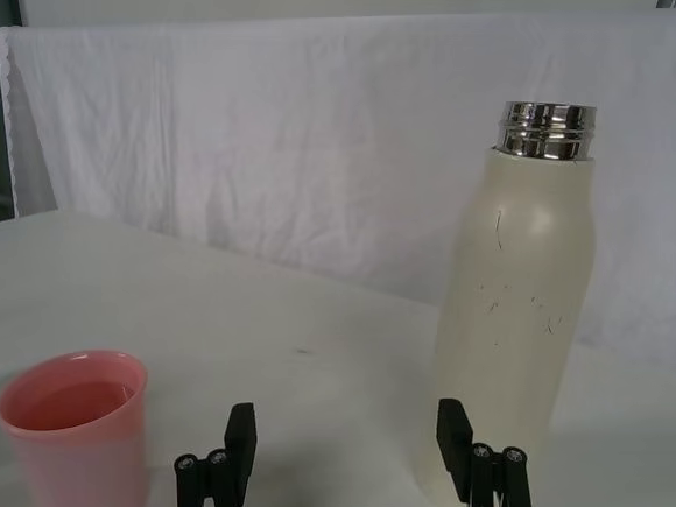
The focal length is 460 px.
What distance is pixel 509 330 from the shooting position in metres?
0.210

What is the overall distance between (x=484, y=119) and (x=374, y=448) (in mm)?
363

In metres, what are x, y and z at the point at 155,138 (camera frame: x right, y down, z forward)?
(-0.298, -0.188, 0.746)

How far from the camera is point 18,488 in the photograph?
0.262 meters

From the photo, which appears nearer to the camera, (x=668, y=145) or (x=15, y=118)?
(x=668, y=145)

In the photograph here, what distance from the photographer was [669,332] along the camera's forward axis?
0.480m

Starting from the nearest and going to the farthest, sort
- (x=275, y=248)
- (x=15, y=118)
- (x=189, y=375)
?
(x=189, y=375), (x=275, y=248), (x=15, y=118)

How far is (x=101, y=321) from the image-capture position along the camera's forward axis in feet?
1.499

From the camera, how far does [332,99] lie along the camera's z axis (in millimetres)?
584

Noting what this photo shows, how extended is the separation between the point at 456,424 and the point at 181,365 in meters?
0.295

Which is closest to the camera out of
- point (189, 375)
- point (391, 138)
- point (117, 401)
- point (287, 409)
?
point (117, 401)

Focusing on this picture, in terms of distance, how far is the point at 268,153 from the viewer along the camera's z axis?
2.139 feet

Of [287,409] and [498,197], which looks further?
[287,409]

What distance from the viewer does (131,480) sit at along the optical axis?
0.233 metres

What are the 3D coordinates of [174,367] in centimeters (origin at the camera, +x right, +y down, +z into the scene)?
(-14.1, 9.8, 38.7)

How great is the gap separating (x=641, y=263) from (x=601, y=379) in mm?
143

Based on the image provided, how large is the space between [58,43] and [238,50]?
1.281 ft

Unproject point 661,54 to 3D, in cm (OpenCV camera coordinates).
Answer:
(29.2, -18.0, 42.2)

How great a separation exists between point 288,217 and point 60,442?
494mm

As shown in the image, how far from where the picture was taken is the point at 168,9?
882 mm

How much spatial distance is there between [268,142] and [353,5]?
0.878 ft

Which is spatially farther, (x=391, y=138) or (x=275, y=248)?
(x=275, y=248)

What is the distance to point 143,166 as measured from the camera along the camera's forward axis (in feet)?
2.540
